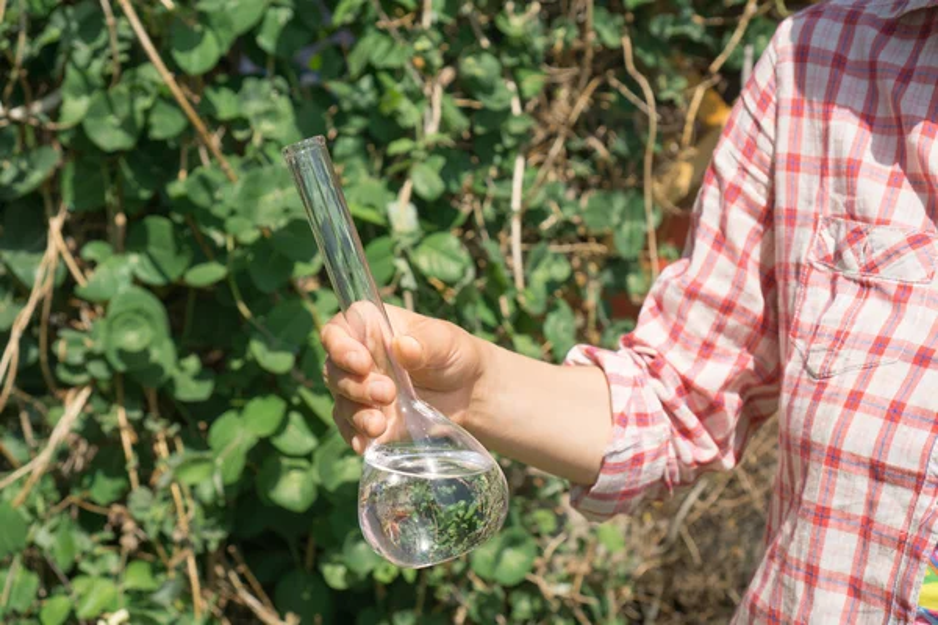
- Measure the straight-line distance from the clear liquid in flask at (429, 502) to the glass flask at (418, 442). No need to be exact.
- Roughly 38 mm.
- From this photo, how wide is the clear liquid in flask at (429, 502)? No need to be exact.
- Probably around 80 mm.
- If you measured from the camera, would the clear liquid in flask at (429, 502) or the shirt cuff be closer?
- The clear liquid in flask is closest.
